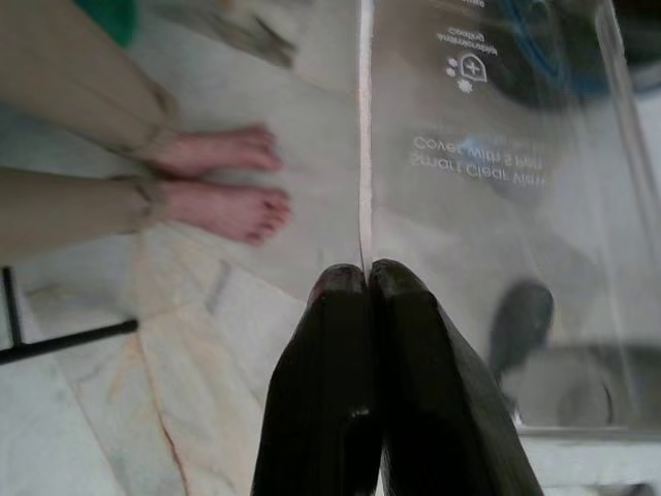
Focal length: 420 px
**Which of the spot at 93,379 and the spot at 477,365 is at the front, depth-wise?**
the spot at 477,365

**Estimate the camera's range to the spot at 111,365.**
75.6 cm

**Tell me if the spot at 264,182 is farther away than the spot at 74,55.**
yes

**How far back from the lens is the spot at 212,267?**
71.4 cm

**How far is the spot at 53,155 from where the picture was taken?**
81.5 cm

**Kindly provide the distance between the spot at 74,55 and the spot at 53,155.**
50.2 cm

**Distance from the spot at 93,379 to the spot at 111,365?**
4.9 cm

